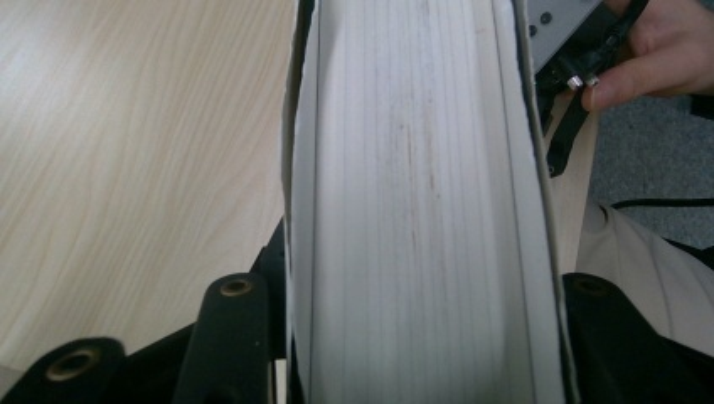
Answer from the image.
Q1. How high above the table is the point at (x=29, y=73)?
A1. 0.0 centimeters

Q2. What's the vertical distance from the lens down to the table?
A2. 26.6 centimeters

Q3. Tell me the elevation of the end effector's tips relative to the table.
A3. 15.4 centimeters

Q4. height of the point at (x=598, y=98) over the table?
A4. 9.0 centimeters

